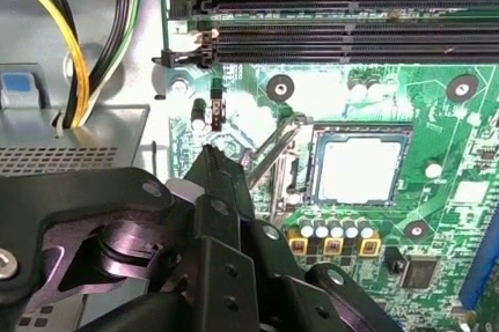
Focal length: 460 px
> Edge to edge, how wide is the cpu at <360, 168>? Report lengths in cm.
3.8 centimetres.
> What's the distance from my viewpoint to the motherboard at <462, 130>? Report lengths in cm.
20.1 centimetres.
